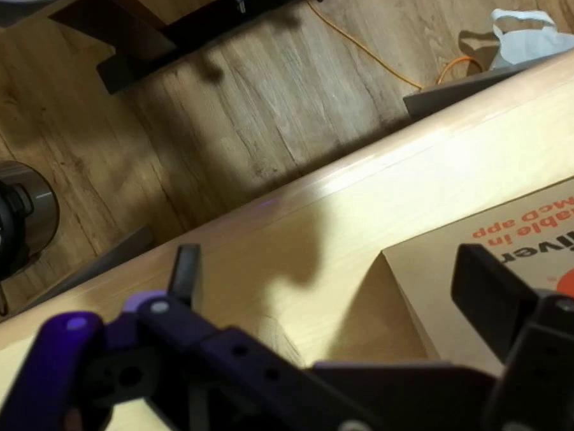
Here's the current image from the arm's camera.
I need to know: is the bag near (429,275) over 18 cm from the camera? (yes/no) Yes
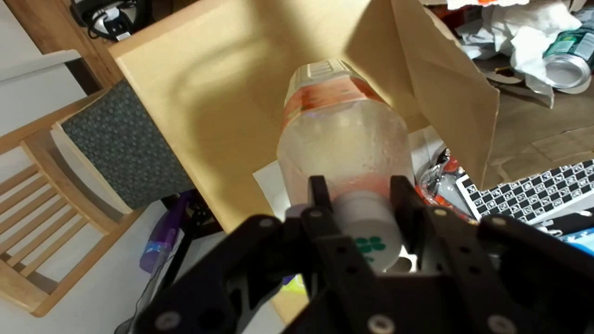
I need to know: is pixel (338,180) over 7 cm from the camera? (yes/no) Yes
